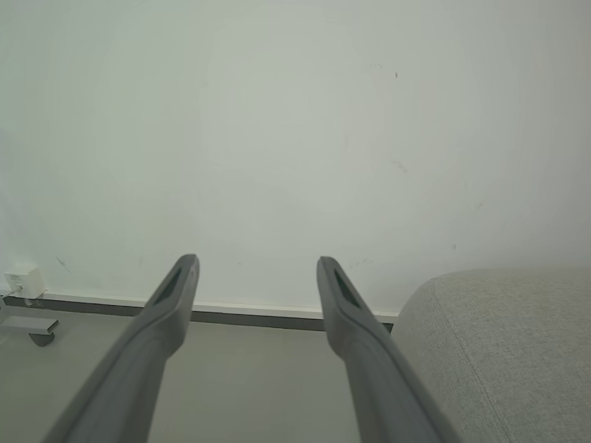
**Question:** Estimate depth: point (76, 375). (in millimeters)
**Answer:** 610mm

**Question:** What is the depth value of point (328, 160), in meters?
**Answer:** 0.593m

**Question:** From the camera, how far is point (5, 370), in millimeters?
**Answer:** 610mm

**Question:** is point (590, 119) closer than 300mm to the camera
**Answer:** no

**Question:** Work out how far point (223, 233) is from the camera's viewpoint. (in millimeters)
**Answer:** 672mm

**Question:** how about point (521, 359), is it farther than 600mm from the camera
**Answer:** no

